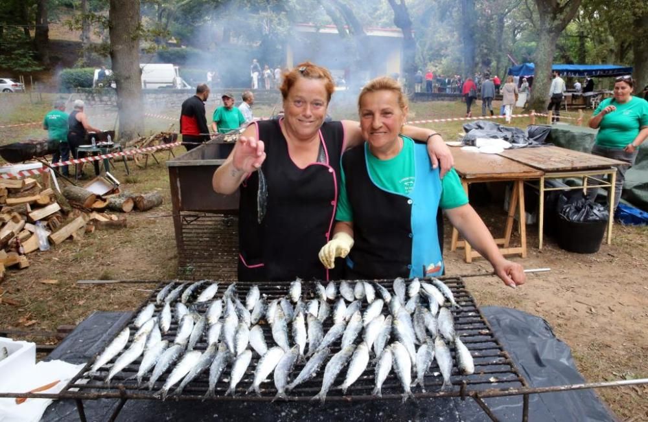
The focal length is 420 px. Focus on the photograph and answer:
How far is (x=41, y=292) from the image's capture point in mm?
5207

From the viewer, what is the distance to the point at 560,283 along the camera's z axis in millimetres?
5258

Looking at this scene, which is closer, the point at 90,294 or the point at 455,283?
the point at 455,283

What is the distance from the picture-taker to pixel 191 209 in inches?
192

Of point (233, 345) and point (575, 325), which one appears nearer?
point (233, 345)

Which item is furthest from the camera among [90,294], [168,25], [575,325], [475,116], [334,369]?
[168,25]

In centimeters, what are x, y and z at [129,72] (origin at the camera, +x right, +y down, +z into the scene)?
(-596, -426, 1272)

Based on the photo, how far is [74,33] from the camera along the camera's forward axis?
4334cm

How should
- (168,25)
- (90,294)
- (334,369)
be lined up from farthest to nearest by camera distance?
1. (168,25)
2. (90,294)
3. (334,369)

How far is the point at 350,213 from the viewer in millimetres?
2600

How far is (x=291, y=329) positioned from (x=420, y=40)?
150 ft

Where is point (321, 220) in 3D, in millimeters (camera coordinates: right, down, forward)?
(-14, 57, 2533)

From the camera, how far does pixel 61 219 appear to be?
24.1 feet

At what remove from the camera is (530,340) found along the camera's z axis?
111 inches

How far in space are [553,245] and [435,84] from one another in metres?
31.6

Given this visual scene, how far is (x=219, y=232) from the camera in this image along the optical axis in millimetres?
6461

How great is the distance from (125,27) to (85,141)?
12.8 feet

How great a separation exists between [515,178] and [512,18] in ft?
149

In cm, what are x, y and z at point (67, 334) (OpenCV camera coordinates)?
(-182, 88, 295)

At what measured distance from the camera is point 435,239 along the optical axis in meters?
2.61

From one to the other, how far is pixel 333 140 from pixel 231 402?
5.13ft

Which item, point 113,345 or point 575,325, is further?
point 575,325

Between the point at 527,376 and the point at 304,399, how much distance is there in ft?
5.12
